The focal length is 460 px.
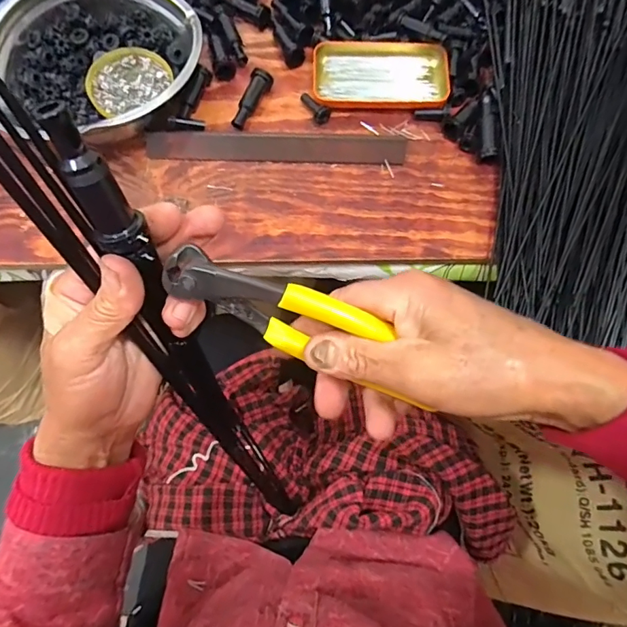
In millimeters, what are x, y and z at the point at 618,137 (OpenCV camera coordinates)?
(299, -172, 455)

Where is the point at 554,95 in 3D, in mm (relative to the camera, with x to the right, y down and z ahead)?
(245, -222, 473)

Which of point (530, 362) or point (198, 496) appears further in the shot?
point (198, 496)

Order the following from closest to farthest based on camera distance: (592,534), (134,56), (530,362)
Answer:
(530,362) → (134,56) → (592,534)

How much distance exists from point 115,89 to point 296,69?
19.6cm

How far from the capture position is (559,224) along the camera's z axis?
45.1 centimetres

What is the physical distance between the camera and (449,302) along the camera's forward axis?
214 millimetres

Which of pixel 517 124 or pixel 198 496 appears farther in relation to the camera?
pixel 198 496

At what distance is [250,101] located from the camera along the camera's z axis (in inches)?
19.57

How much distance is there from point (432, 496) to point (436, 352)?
1.107ft

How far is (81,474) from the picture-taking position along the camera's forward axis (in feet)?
0.899

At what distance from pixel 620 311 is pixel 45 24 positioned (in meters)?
0.647

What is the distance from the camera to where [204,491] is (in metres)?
0.521

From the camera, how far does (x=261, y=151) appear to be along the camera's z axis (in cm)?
49.1

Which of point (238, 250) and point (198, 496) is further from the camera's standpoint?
point (198, 496)

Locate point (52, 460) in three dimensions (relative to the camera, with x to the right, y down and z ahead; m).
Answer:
(-0.153, 0.086, 0.271)

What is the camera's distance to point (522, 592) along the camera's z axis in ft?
2.947

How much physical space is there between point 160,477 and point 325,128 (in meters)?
0.448

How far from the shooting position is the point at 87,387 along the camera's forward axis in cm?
24.0

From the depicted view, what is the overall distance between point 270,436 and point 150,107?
0.374m

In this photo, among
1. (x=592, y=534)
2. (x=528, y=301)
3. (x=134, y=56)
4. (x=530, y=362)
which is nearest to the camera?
(x=530, y=362)

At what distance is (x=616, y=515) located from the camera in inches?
25.93

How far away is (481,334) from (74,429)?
0.723ft
